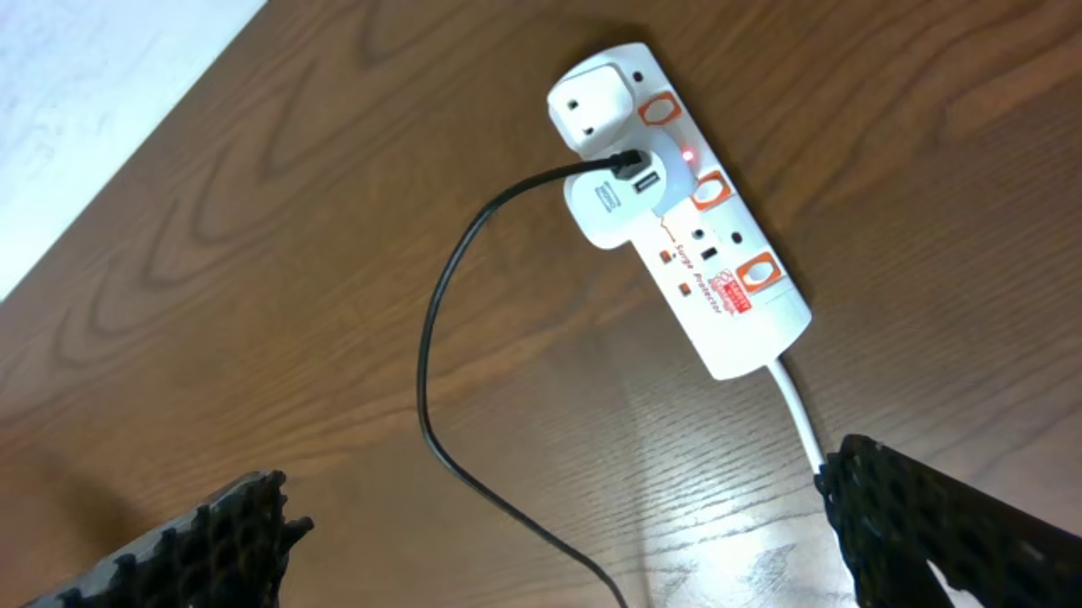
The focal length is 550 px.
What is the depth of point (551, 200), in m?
0.369
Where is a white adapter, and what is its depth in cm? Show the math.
Pixel: (617, 110)
Opposite edges: (572, 70), (757, 366)
Apparent size = √((757 - 572)² + (366 - 70)²) = 349 px
Actual size ≈ 20.5 cm
Depth = focal length · actual size / apparent size = 550 · 20.5 / 349 = 32.3 cm
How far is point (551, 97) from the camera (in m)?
0.330
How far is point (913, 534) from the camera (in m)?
0.071
